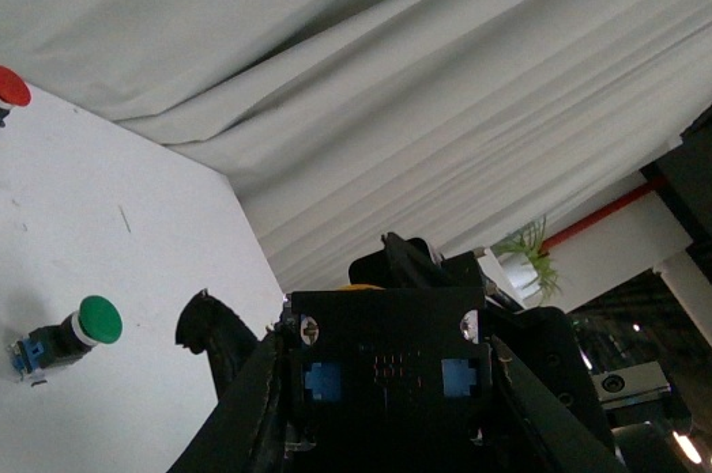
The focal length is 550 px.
1. 1.5 centimetres of clearance, enough for the green-capped button @ (98,314)?
no
2. what is distance of the green-capped button @ (98,314) to the camera
Tell me briefly.
38.7 centimetres, roughly.
